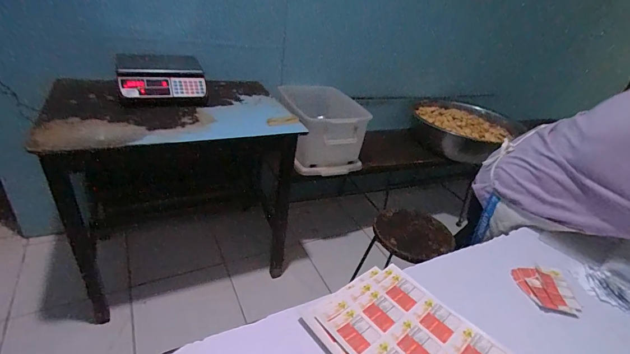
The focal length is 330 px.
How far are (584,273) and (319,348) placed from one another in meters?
0.622

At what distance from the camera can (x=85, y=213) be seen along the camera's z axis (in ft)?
4.235

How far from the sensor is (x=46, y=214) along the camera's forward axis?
1.680m

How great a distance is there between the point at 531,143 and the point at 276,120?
0.823 metres

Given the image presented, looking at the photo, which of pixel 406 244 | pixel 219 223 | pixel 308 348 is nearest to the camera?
pixel 308 348

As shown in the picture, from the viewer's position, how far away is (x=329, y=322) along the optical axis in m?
0.552

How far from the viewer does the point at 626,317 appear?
652 mm

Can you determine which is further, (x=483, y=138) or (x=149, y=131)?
(x=483, y=138)

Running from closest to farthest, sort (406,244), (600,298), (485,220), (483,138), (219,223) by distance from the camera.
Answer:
(600,298) < (485,220) < (406,244) < (219,223) < (483,138)

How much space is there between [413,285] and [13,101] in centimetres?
161.5

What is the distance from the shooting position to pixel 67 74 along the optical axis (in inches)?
50.55

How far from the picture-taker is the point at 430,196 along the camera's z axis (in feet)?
7.159

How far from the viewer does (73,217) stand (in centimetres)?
124.0

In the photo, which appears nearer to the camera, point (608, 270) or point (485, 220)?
point (608, 270)

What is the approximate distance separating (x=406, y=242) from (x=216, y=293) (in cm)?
91.3

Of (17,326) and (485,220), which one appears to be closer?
(485,220)

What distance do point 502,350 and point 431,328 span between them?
0.111 m

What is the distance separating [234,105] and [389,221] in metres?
0.731

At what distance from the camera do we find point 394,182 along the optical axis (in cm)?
204.2

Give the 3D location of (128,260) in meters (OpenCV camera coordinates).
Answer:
(-0.801, 0.360, 1.434)

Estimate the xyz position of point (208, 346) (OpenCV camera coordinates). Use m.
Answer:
(-0.160, 0.255, 0.499)

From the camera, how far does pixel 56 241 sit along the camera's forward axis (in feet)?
5.064

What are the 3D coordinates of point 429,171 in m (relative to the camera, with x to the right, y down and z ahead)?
(0.693, -0.032, 2.017)
